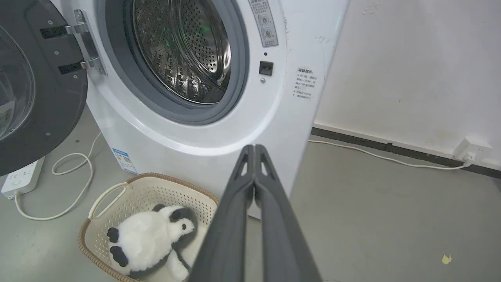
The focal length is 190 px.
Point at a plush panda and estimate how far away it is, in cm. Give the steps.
Pixel: (145, 237)
Endpoints: (138, 213), (165, 261)
Span in pixels = sqrt((165 - 138)^2 + (261 - 213)^2) = 55 px
Actual span: about 14.0 cm
Distance from the camera = focal length * actual span / span in pixels = 190 * 14.0 / 55 = 48.4 cm
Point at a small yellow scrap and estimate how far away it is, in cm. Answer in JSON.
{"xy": [447, 259], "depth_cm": 53.2}
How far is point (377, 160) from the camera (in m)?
0.834
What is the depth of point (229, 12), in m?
0.287
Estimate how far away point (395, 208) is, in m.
0.661
